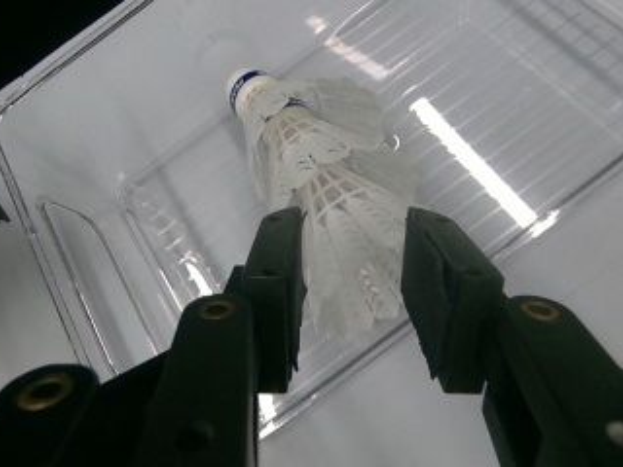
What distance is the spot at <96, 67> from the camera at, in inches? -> Close to 10.7 inches.
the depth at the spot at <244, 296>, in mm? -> Approximately 77 millimeters.
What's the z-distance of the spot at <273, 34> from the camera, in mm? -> I'd say 244 millimeters.
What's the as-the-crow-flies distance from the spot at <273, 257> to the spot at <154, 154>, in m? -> Just about 0.181 meters.
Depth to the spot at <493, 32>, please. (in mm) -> The depth is 208 millimeters.
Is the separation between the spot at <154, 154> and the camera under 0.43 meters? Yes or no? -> Yes.
